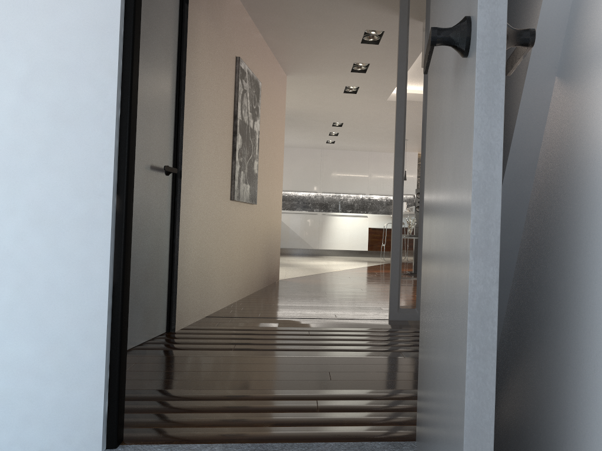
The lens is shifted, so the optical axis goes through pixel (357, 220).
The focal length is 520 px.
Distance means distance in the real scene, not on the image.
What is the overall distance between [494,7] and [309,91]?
258 inches

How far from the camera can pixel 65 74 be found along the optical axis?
1.47m

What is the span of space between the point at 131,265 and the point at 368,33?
3.33m

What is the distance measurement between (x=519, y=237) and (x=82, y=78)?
127 cm

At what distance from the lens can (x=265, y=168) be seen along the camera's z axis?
536 cm

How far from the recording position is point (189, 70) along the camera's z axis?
321 cm

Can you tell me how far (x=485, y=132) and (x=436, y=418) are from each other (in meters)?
0.63

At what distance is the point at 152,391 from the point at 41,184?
0.95 meters

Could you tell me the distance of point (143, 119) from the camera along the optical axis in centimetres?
272

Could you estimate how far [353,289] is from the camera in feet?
18.5

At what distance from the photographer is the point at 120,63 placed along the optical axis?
59.2 inches

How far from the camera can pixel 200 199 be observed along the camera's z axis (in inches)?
137

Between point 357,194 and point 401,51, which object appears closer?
point 401,51

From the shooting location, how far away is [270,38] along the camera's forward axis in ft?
16.7

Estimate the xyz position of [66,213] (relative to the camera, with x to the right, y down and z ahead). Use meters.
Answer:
(-0.83, -0.02, 1.47)

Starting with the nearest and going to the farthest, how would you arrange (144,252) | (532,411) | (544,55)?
1. (544,55)
2. (532,411)
3. (144,252)

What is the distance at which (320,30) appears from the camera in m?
4.83

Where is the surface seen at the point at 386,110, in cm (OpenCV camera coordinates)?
(44, -170, 800)

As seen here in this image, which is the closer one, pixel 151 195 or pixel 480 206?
pixel 480 206

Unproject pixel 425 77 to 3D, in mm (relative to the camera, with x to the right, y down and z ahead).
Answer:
(504, -1064, 3855)

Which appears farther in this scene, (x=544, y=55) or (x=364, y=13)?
(x=364, y=13)

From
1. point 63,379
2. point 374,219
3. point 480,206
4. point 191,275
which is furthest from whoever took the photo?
point 374,219

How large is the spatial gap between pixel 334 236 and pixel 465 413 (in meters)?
11.2
